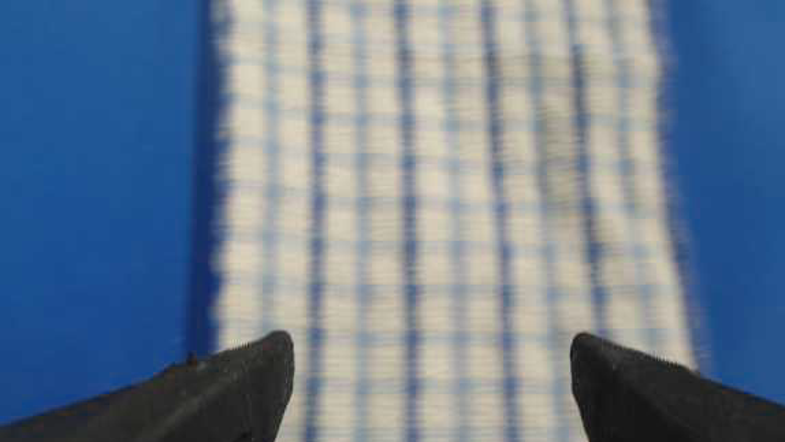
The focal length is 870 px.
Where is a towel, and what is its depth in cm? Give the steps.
Position in the image: (438, 301)
Endpoints: (215, 308), (685, 295)
Size in pixels = √((685 − 215)² + (308 − 295)²) = 470 px
True size ≈ 13.6 cm
Depth = focal length × true size / size in pixels = 870 × 13.6 / 470 = 25.2 cm
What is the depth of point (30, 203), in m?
0.24
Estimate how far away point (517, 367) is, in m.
0.25
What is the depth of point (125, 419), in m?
0.11
